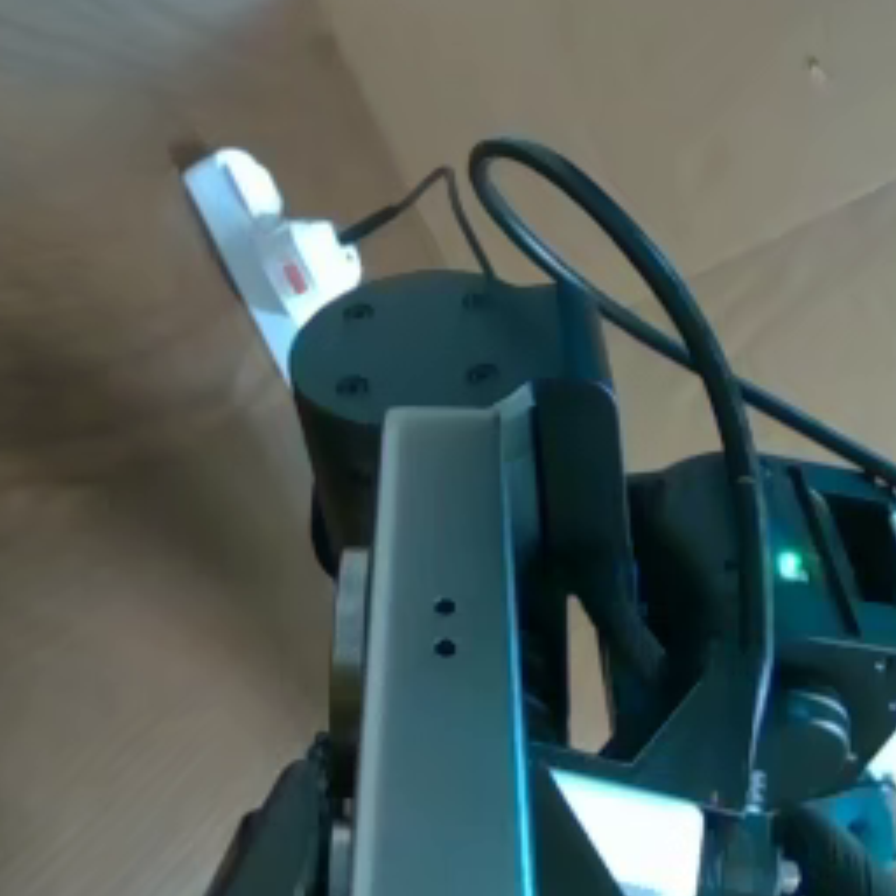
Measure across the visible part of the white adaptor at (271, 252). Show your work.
True size ≈ 6.4 cm
Opposite edges: (229, 275), (325, 224)
Size in the image = sqrt((325 - 229)^2 + (275 - 224)^2) = 109 px
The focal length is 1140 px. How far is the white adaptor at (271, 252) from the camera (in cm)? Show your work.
Distance = focal length * true size / size in the image = 1140 * 6.4 / 109 = 66.9 cm
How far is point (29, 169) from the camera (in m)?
0.517
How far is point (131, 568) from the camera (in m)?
0.458
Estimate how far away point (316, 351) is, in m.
0.246
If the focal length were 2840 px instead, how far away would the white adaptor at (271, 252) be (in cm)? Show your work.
Distance = focal length * true size / size in the image = 2840 * 6.4 / 109 = 166.8 cm
